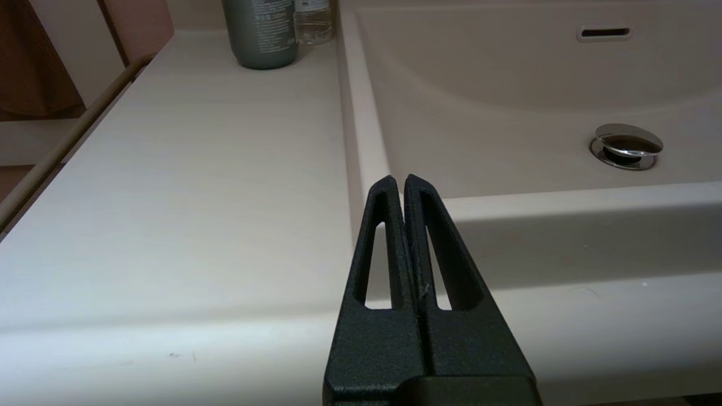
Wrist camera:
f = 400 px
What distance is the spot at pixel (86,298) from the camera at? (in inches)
about 9.0 in
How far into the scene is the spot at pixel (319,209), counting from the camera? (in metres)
about 0.278 m
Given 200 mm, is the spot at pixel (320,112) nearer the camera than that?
no
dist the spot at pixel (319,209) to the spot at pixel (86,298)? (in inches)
about 5.8 in
